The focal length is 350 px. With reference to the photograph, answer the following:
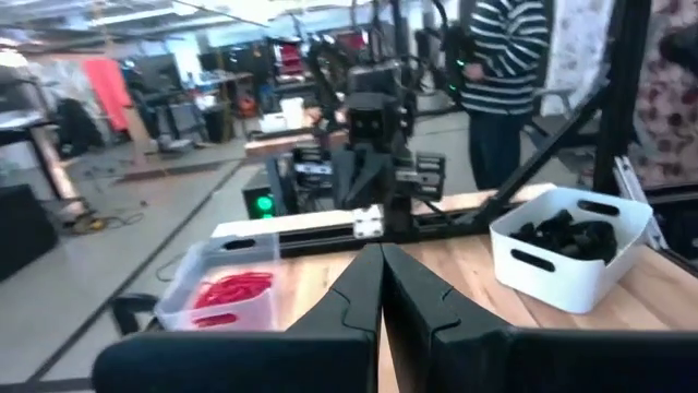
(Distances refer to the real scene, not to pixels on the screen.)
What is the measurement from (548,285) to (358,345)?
479 millimetres

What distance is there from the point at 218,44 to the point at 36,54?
6.644 ft

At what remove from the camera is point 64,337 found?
1.88 meters

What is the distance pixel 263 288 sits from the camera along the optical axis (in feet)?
1.70

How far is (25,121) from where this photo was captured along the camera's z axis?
10.986ft

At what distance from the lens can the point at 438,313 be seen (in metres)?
0.06

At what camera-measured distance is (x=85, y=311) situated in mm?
2079

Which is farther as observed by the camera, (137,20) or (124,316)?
(137,20)

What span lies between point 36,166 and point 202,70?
2.13m

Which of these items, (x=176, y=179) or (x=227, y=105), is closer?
(x=176, y=179)

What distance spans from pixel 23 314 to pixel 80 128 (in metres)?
2.91

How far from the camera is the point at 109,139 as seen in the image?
4.47 metres

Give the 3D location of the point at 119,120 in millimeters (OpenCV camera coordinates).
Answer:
(-2981, -1012, 4499)

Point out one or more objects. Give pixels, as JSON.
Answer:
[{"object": "striped shirt", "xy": [504, 55]}]

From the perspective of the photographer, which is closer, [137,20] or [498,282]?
[498,282]

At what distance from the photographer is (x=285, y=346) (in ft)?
0.11

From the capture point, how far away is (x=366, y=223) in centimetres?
68.2

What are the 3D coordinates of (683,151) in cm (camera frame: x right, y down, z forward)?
(206.0, -29.9, 217.0)
